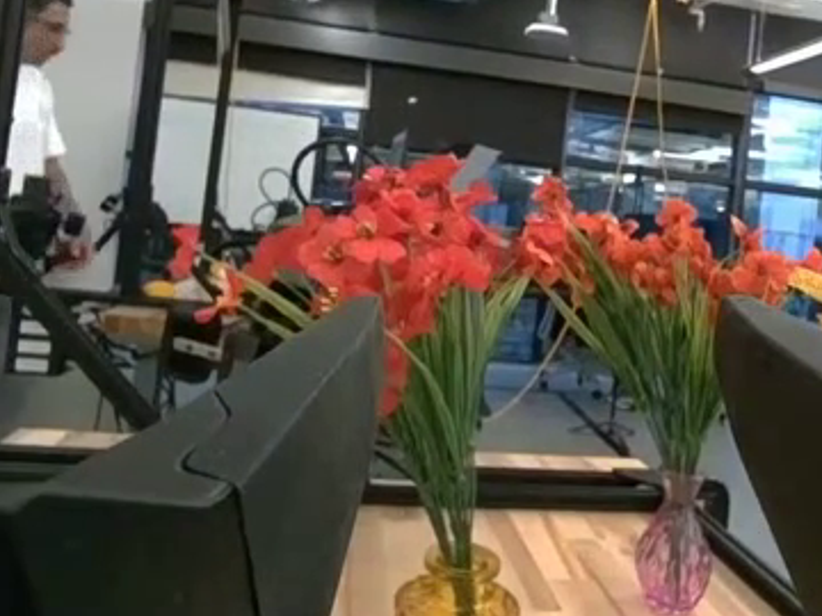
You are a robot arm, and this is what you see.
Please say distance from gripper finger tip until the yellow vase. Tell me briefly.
Distance from the fingertips to the yellow vase: 37.1cm.
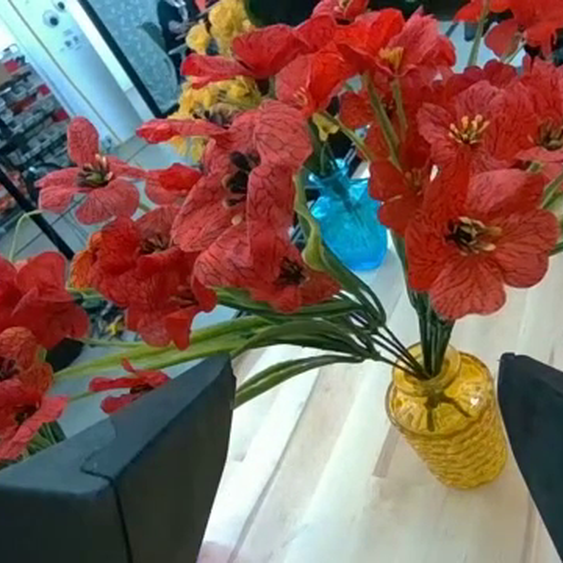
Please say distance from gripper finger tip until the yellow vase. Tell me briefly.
Distance from the fingertips to the yellow vase: 22.4cm.
